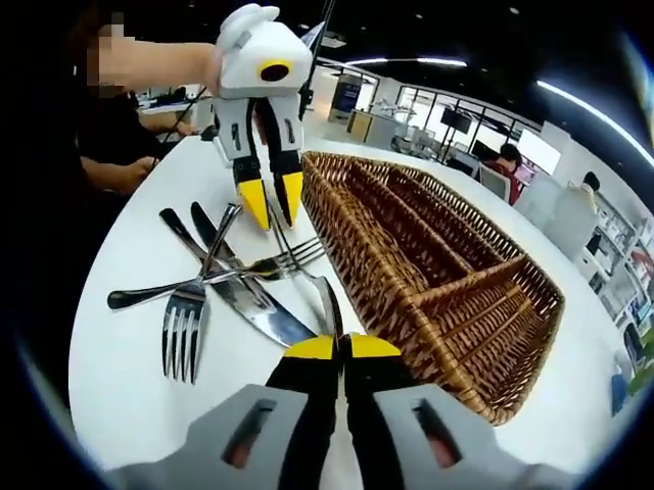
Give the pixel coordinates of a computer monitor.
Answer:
[539, 152]

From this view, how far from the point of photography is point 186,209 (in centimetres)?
20.1

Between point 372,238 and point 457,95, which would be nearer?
point 372,238

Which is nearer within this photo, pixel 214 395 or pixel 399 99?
pixel 214 395

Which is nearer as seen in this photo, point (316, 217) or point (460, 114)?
point (316, 217)

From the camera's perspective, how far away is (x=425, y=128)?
193.81 inches

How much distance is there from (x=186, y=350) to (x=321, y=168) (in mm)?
287

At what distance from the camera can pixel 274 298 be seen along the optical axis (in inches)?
5.85

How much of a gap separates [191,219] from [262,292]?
12.2cm

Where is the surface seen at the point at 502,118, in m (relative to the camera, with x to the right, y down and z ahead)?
(3.914, -2.829, 3.443)

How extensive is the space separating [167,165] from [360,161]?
0.344 metres

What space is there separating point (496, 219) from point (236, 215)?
1.929 feet

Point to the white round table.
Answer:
[133, 377]

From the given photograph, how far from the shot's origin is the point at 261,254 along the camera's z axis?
181 millimetres

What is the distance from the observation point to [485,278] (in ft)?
0.529

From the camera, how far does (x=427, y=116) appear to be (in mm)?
4803

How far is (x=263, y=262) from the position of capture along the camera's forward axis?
0.174 m

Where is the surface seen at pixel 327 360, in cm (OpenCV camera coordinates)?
(-0.5, 5.4, 8.3)

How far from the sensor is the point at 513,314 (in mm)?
179
